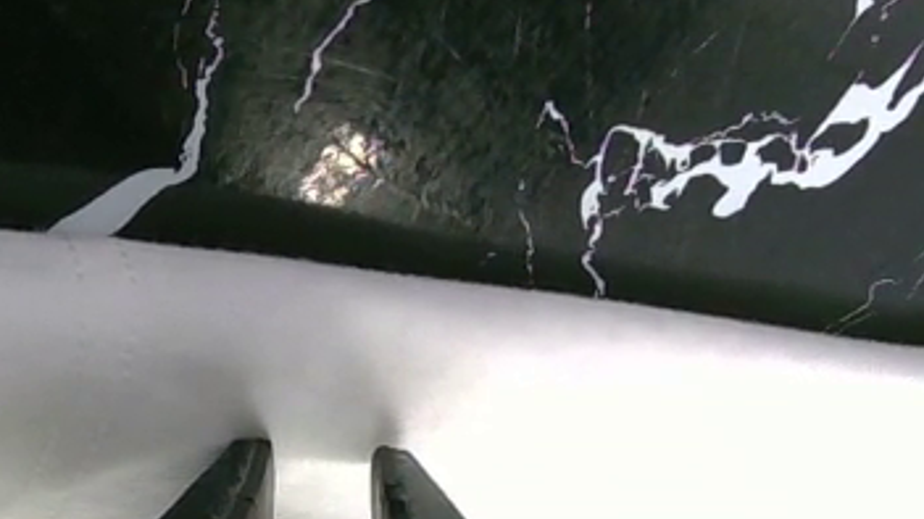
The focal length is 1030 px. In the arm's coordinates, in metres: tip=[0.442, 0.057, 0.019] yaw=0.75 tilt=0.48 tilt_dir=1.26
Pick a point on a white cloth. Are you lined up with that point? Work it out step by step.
White cloth: at (719, 480)
Spot straight below the gripper: (314, 464)
Gap right in the image ~ 0.079 m
Gap up in the image ~ -0.030 m
Image right, in the arm's axes = (cos(yaw), sin(yaw)) = (cos(0.75), sin(0.75)) = (0.732, 0.682)
Image up, in the arm's axes = (-sin(yaw), cos(yaw)) = (-0.682, 0.732)
Move = gap right * image right + gap up * image up = 0.079 * (0.732, 0.682) + (-0.030) * (-0.682, 0.732) = (0.078, 0.032) m
New position = tip + move = (0.442, 0.057) + (0.078, 0.032) = (0.520, 0.089) m
Length of the move = sqrt(0.078**2 + 0.032**2) = 0.084 m
Lined up (within 0.02 m)? 0.084 >= 0.02, so no
